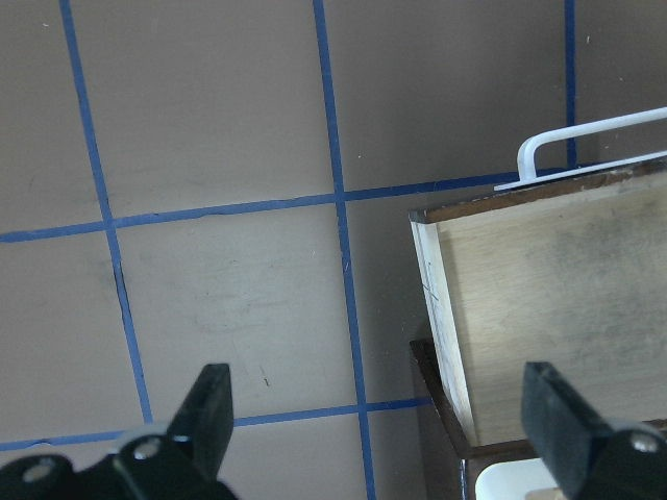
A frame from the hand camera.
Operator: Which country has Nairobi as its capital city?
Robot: Nairobi is the capital city of Kenya.
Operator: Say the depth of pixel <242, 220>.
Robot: roughly 50 cm
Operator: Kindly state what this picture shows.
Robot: The picture shows a wooden drawer with a white handle above a tiled floor with blue lines, with two dark gripper fingers in the foreground.
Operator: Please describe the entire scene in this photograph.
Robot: The photograph looks down on a floor of greyish tiles separated by blue lines. On the right is an open wooden drawer with a white handle, and part of a white object is visible beneath it at the lower edge. Two dark gripper fingers extend into view from the bottom of the image.
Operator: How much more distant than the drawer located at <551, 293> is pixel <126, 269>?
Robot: roughly 11 cm
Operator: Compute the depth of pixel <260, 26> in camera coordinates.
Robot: roughly 47 cm
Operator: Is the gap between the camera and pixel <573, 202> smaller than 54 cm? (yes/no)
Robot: yes
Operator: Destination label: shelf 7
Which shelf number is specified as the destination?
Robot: The specified destination is shelf 7.
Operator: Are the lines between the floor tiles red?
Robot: No, the lines between the floor tiles are blue.
